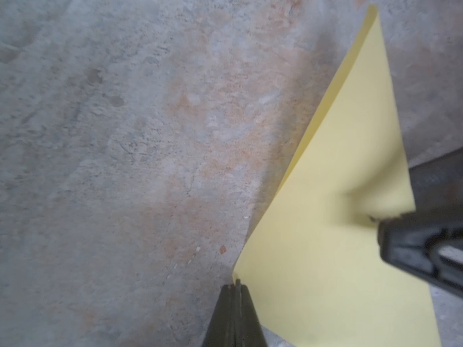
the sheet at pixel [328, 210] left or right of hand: Right.
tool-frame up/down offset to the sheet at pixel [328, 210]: Up 35 millimeters.
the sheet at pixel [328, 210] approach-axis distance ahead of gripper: 13 millimeters.
